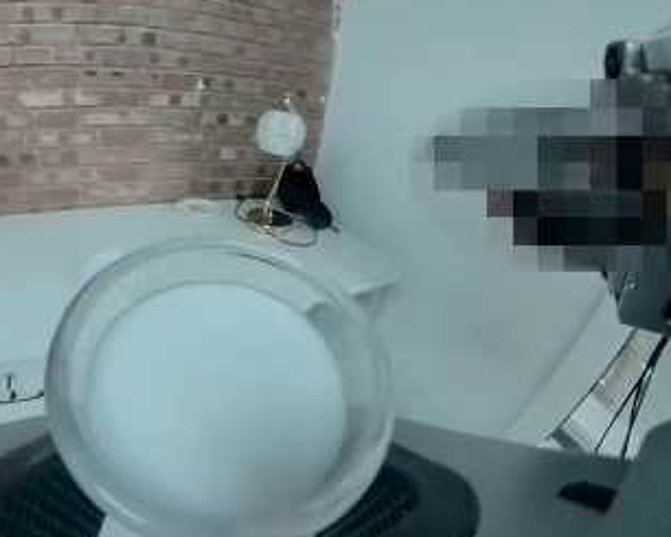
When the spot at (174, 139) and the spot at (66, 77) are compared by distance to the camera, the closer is the spot at (66, 77).
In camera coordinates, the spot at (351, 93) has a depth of 1142 millimetres.
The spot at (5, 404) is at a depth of 388 millimetres.
